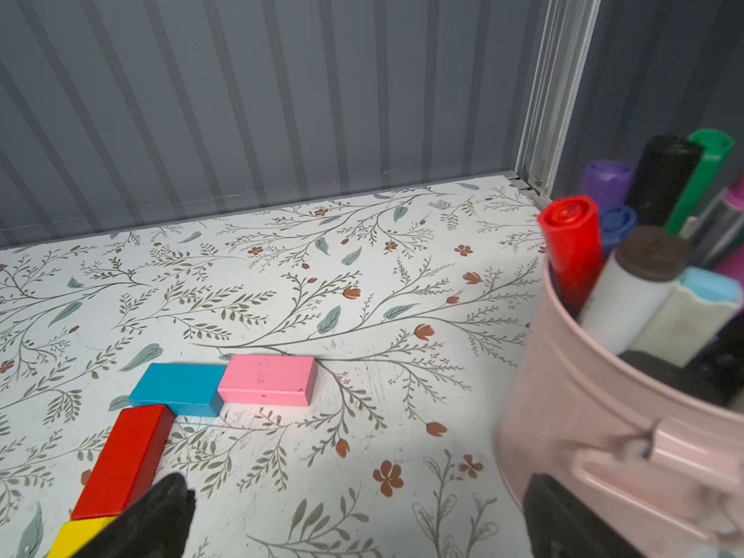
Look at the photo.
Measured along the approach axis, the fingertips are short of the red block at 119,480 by 0.064 meters.
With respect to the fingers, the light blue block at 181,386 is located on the left.
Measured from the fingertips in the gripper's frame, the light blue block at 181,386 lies 0.122 meters left, 0.067 meters down and 0.120 meters forward.
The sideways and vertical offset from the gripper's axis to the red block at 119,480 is 0.133 meters left and 0.082 meters down.
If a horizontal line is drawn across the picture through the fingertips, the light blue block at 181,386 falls above it.
